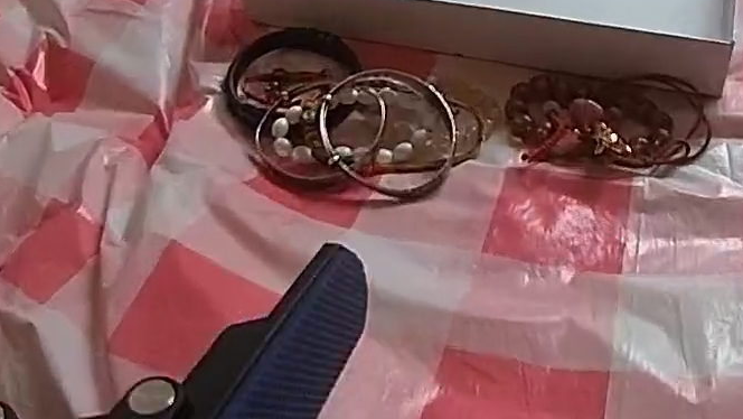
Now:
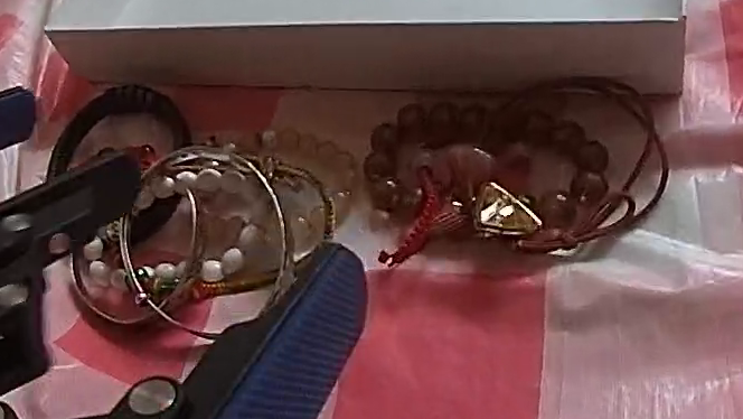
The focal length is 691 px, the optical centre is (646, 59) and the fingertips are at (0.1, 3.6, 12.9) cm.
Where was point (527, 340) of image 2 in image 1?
[618, 215]
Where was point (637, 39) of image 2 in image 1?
[701, 56]
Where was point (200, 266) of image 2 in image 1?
[377, 151]
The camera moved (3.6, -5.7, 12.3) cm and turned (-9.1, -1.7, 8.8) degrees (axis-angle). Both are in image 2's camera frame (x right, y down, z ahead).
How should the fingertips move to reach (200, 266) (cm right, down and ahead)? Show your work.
Match in image 1: (377, 151)
Lens distortion: too large to triangulate
Depth: about 18.7 cm
Right of the camera: about -14.9 cm
Down from the camera: about 6.9 cm
Offset = (right, down, depth) - fingertips = (-14.9, 6.9, 18.7) - (0.1, 3.6, 12.9) = (-15.0, 3.3, 5.8) cm
Between the fingers? no
